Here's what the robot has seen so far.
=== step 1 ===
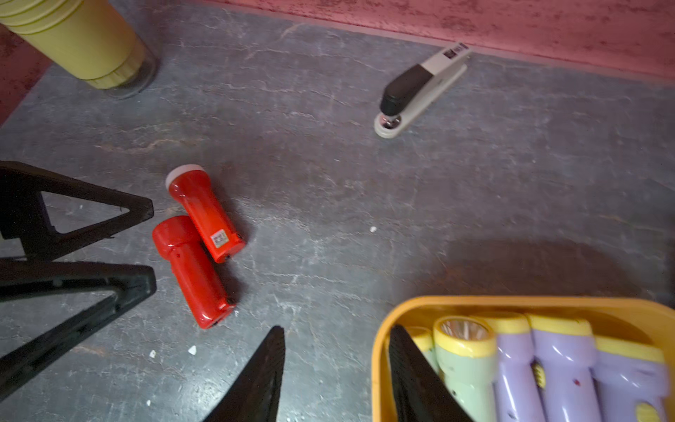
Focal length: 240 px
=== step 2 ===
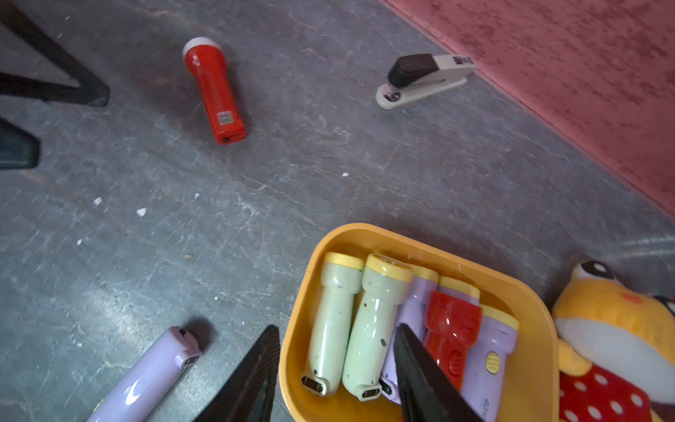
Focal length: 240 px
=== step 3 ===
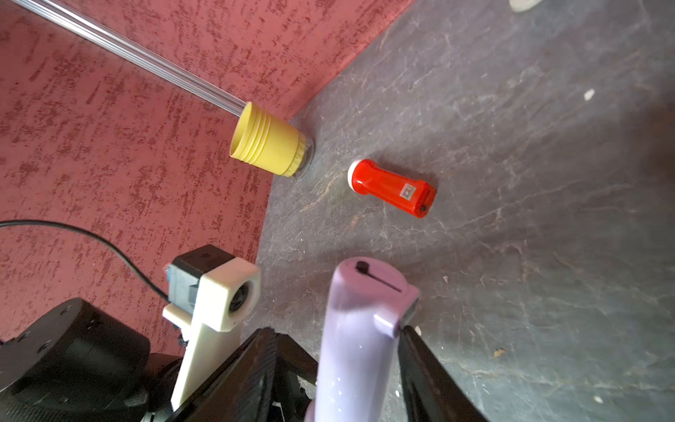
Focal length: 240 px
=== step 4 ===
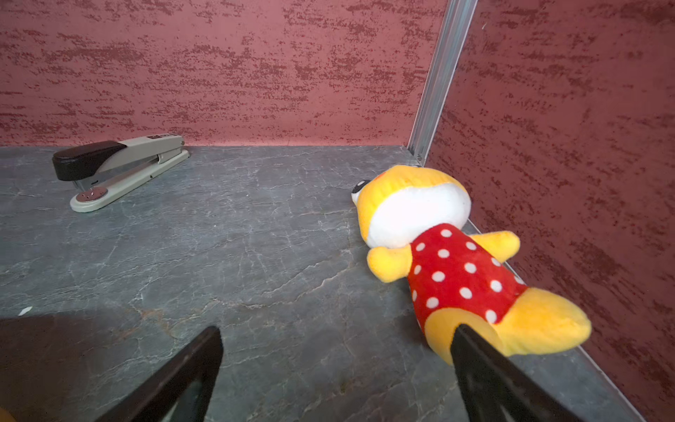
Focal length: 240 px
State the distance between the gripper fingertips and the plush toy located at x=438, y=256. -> 12.7 centimeters
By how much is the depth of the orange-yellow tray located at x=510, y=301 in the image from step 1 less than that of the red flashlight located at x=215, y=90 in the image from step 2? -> 9.8 centimeters
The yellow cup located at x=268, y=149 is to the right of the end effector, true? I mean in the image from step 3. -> No
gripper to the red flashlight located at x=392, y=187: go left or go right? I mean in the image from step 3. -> Right
